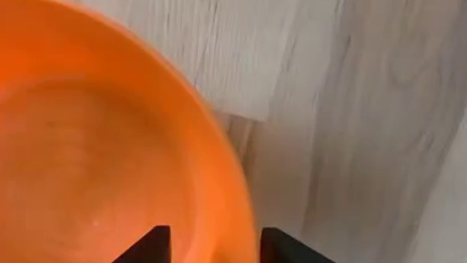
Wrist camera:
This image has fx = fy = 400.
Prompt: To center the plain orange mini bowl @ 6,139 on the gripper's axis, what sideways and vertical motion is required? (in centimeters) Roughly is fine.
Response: It's 7 cm left and 2 cm up.

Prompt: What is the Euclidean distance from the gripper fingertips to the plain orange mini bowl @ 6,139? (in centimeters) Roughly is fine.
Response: It's 8 cm.

